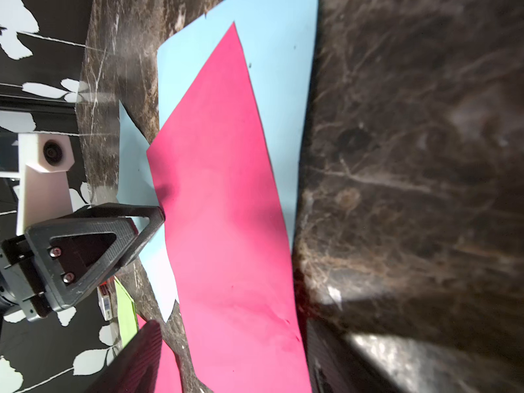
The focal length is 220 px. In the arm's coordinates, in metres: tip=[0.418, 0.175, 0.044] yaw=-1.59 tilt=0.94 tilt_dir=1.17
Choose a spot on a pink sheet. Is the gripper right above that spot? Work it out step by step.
Pink sheet: at (227, 246)
Spot straight below the gripper: (273, 303)
Offset right in the picture ~ -0.037 m
Offset up in the picture ~ 0.018 m
Picture right, in the arm's axes = (cos(yaw), sin(yaw)) = (cos(-1.59), sin(-1.59)) = (-0.019, -1.000)
Picture up, in the arm's axes = (-sin(yaw), cos(yaw)) = (1.000, -0.019)
Move = offset right * picture right + offset up * picture up = -0.037 * (-0.019, -1.000) + 0.018 * (1.000, -0.019) = (0.019, 0.037) m
Goal = tip + move = (0.418, 0.175) + (0.019, 0.037) = (0.437, 0.212) m
Length of the move = sqrt(0.019**2 + 0.037**2) = 0.042 m
Lined up (within 0.02 m)? 0.042 >= 0.02, so no
